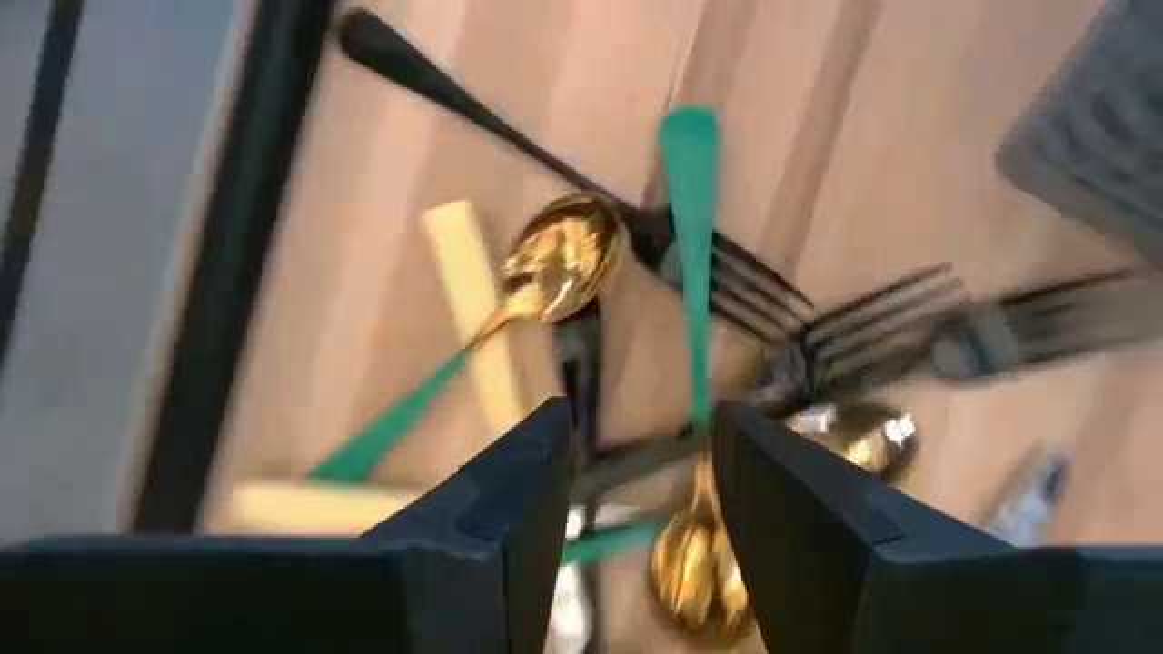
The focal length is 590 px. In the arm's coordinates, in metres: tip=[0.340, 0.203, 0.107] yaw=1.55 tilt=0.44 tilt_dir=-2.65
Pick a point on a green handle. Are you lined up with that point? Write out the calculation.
Green handle: at (349, 465)
Going straight down, the gripper lands at: (684, 391)
Gap right in the picture ≈ -0.140 m
Gap up in the picture ≈ -0.033 m
Picture right, in the arm's axes = (cos(yaw), sin(yaw)) = (cos(1.55), sin(1.55)) = (0.021, 1.000)
Picture up, in the arm's axes = (-sin(yaw), cos(yaw)) = (-1.000, 0.021)
Move = gap right * picture right + gap up * picture up = -0.140 * (0.021, 1.000) + (-0.033) * (-1.000, 0.021) = (0.030, -0.141) m
New position = tip + move = (0.340, 0.203) + (0.030, -0.141) = (0.370, 0.062) m
Length of the move = sqrt(0.030^2 + (-0.141)^2) = 0.144 m
Lined up (within 0.02 m)? 0.144 >= 0.02, so no
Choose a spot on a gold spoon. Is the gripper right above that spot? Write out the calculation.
Gold spoon: at (567, 247)
Going straight down, the gripper lands at: (684, 391)
Gap right in the picture ≈ -0.038 m
Gap up in the picture ≈ 0.051 m
Picture right, in the arm's axes = (cos(yaw), sin(yaw)) = (cos(1.55), sin(1.55)) = (0.021, 1.000)
Picture up, in the arm's axes = (-sin(yaw), cos(yaw)) = (-1.000, 0.021)
Move = gap right * picture right + gap up * picture up = -0.038 * (0.021, 1.000) + 0.051 * (-1.000, 0.021) = (-0.052, -0.037) m
New position = tip + move = (0.340, 0.203) + (-0.052, -0.037) = (0.288, 0.166) m
Length of the move = sqrt((-0.052)^2 + (-0.037)^2) = 0.064 m
Lined up (within 0.02 m)? 0.064 >= 0.02, so no
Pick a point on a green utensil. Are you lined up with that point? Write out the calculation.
Green utensil: at (687, 133)
Going straight down, the gripper lands at: (684, 391)
Gap right in the picture ≈ 0.003 m
Gap up in the picture ≈ 0.095 m
Picture right, in the arm's axes = (cos(yaw), sin(yaw)) = (cos(1.55), sin(1.55)) = (0.021, 1.000)
Picture up, in the arm's axes = (-sin(yaw), cos(yaw)) = (-1.000, 0.021)
Move = gap right * picture right + gap up * picture up = 0.003 * (0.021, 1.000) + 0.095 * (-1.000, 0.021) = (-0.095, 0.005) m
New position = tip + move = (0.340, 0.203) + (-0.095, 0.005) = (0.245, 0.208) m
Length of the move = sqrt((-0.095)^2 + 0.005^2) = 0.095 m
Lined up (within 0.02 m)? 0.095 >= 0.02, so no
